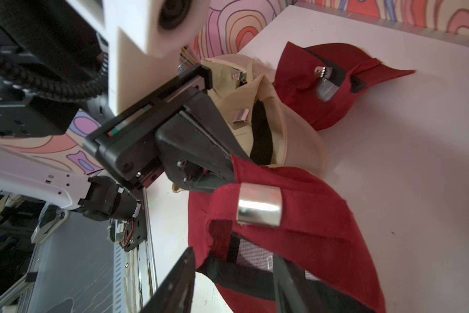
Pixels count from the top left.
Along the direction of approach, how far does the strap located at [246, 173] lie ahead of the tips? 0.8 inches
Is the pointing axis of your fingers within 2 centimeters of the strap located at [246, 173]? no
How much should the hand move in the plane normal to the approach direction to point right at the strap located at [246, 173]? 0.2 inches to the right / 1.4 inches up
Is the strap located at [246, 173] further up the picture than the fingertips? yes
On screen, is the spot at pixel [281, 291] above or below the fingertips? below
